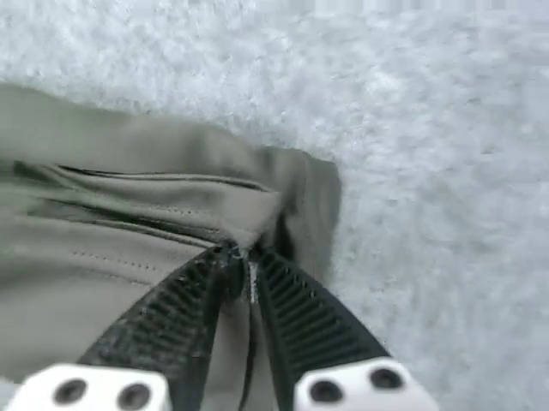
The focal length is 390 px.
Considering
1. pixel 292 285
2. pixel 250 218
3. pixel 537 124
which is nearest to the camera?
pixel 292 285

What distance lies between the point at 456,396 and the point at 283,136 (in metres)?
0.139

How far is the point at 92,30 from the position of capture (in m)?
0.171

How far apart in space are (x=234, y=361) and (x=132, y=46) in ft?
0.459

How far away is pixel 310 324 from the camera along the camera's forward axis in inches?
3.81

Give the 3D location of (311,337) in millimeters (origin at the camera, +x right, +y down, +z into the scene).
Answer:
(10, 33, 93)

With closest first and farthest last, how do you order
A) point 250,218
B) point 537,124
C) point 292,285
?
point 292,285
point 250,218
point 537,124

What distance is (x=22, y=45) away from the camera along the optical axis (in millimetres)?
170

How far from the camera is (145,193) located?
0.153 m

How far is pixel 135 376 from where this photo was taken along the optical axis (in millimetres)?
75

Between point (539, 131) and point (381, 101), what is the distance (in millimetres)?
75

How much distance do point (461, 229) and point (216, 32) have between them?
0.461 ft

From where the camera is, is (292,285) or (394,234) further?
(394,234)

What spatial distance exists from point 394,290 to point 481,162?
0.232ft

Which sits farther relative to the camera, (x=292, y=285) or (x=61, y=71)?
(x=61, y=71)

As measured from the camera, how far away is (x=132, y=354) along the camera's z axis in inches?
3.28

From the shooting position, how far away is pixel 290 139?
174 millimetres

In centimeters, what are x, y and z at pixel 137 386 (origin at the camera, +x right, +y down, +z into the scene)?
(-2.5, 3.5, 7.4)

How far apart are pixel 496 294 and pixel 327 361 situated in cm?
12.7

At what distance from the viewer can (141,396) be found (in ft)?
0.242

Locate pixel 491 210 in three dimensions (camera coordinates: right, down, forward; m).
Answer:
(0.100, 0.004, 0.177)

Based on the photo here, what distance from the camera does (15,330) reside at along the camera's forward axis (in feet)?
0.493

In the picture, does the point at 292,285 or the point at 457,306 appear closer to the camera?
the point at 292,285
